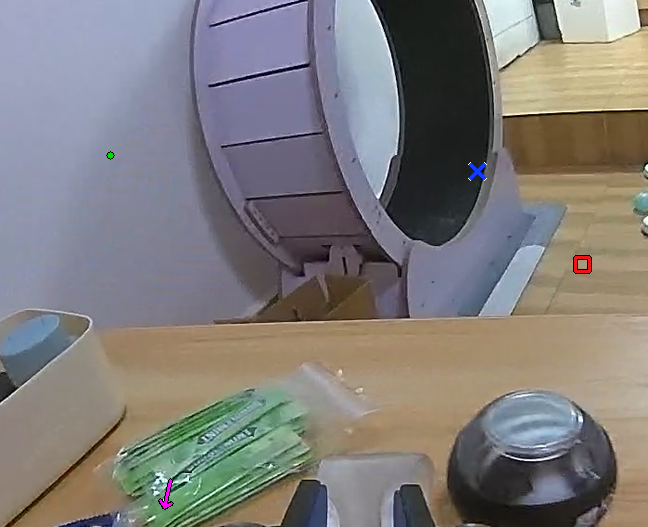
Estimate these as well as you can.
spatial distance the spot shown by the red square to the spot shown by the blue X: 0.3 m
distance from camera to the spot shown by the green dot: 1.2 m
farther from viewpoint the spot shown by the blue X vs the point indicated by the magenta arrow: the spot shown by the blue X
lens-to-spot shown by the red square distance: 1.5 m
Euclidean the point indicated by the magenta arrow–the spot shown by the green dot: 1.0 m
